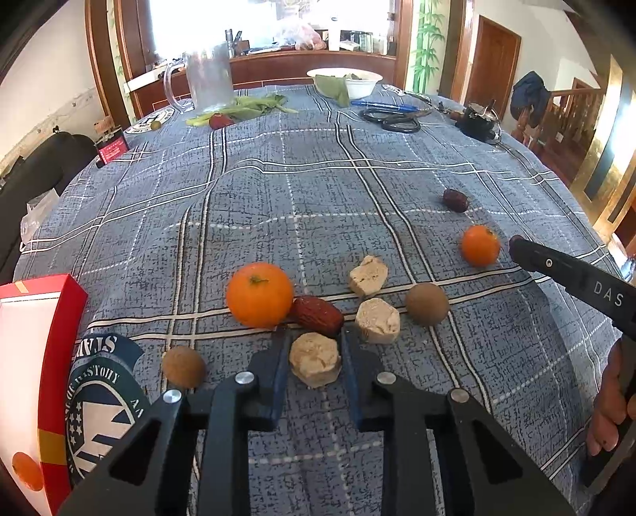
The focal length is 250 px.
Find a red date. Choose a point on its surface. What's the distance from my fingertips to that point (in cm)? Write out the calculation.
Where the fingertips would meet: at (315, 332), depth ≈ 13.1 cm
Red date: at (318, 315), depth ≈ 12.1 cm
Ahead = object depth - fingertip depth = 12.1 - 13.1 = -1.0 cm
Right of the fingertips ≈ 0.1 cm
Down from the fingertips ≈ -1.1 cm
Straight-line distance = √(ahead² + right² + down²) = √((-1.0)² + 0.1² + (-1.1)²) = 1.5 cm
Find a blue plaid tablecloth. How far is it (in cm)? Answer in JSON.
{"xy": [318, 190], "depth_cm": 20.0}
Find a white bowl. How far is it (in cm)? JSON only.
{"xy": [362, 88], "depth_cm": 35.3}
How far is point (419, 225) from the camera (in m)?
0.177
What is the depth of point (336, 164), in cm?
22.8
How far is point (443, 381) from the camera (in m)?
0.108
